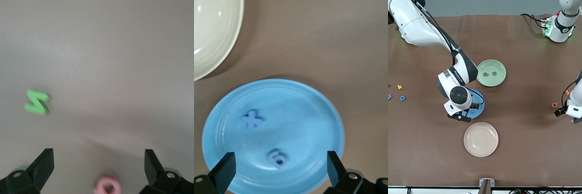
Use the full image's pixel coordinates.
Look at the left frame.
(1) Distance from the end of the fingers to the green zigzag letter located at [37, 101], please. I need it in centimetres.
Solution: I estimate 12.7cm.
